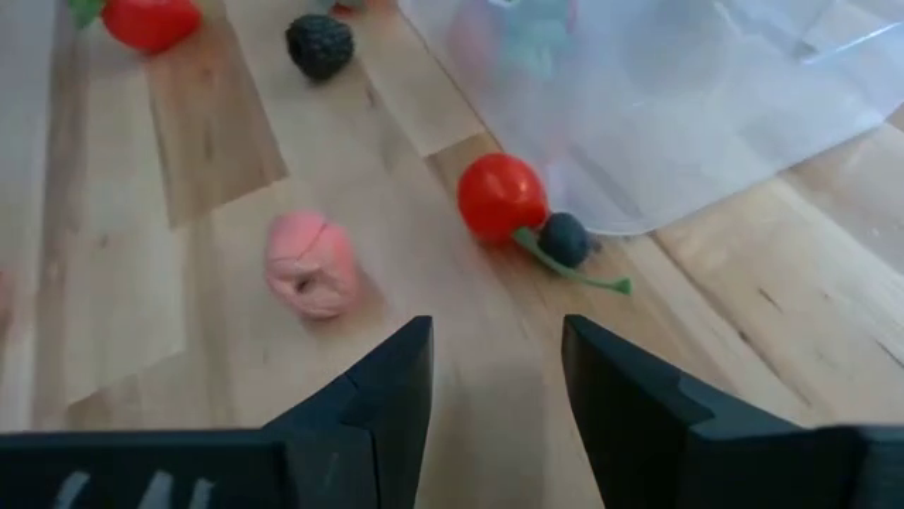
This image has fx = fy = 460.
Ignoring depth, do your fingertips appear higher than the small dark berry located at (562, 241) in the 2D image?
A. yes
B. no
B
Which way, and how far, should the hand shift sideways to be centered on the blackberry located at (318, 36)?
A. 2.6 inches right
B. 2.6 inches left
B
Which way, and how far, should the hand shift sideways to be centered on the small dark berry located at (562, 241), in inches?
0.7 inches right
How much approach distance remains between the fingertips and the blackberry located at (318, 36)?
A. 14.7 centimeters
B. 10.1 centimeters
B
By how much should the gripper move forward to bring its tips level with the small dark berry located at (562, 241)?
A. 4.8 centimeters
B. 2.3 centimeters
B
